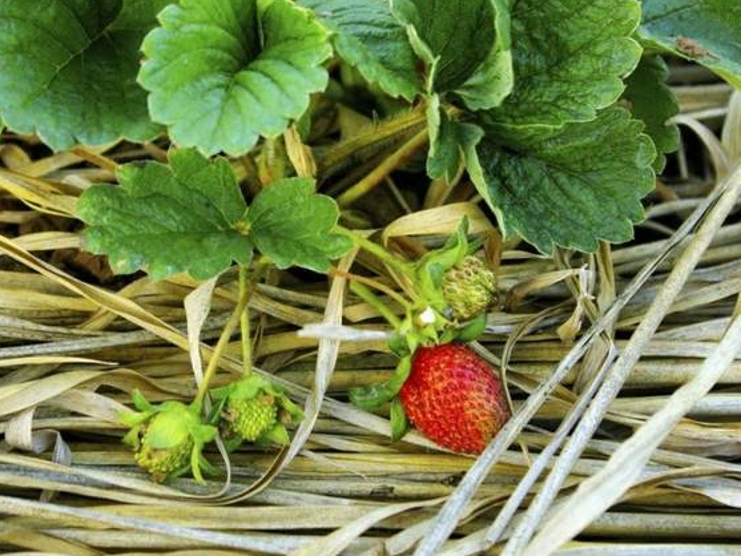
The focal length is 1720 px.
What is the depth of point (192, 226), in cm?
47.8
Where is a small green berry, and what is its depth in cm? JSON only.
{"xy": [168, 439], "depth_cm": 45.7}
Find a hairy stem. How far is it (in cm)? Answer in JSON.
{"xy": [383, 169], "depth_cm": 51.1}
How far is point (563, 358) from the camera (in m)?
0.489
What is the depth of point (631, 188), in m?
0.479
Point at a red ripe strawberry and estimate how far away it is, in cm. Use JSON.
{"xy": [454, 398], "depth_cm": 45.8}
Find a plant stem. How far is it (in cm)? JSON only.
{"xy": [221, 346], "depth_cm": 47.3}
